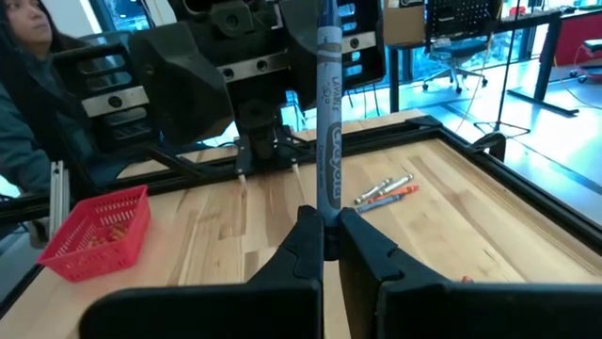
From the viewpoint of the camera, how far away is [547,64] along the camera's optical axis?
2.72 metres

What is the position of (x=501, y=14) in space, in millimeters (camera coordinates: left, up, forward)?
(-1343, 1066, 2082)

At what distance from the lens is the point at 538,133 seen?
232.6 centimetres

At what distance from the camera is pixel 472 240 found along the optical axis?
38.5cm

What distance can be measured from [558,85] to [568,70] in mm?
234

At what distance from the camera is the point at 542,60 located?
8.998 feet

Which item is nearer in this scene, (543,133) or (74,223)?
(74,223)

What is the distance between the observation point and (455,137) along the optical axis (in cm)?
60.0

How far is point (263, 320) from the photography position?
35 millimetres

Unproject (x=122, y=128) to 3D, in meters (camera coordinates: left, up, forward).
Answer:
(0.103, 0.023, 0.168)

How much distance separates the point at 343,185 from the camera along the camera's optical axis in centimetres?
54.0

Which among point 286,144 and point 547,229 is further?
point 286,144

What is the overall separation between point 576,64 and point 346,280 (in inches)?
167.20

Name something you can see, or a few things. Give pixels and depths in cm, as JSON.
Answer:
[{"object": "grey-blue crayon", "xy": [328, 141], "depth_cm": 10.0}]

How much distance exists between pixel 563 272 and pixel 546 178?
1.93 m

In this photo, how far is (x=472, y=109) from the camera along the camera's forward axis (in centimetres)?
286.8

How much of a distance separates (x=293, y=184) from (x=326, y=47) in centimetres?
47.7

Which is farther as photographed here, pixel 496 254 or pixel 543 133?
pixel 543 133
